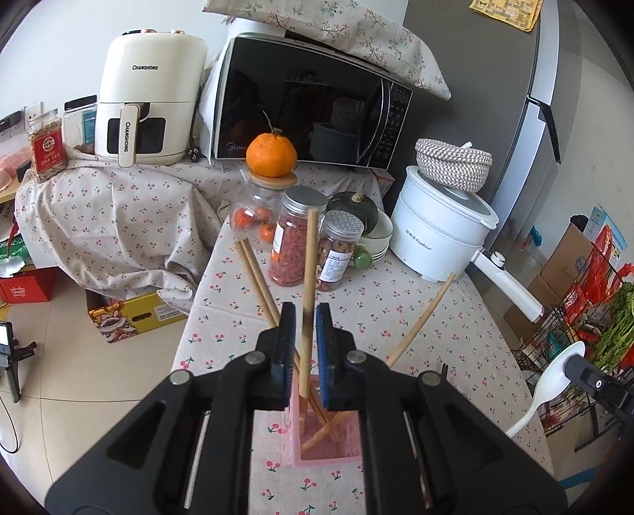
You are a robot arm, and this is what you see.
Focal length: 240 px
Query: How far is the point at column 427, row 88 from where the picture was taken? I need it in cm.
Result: 44.9
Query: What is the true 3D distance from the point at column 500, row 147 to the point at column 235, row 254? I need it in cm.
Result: 69.7
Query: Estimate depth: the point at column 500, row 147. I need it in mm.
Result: 449
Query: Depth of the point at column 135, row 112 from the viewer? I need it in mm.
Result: 287
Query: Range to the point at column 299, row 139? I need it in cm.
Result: 47.4
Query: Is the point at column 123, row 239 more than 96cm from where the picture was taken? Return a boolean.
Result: False
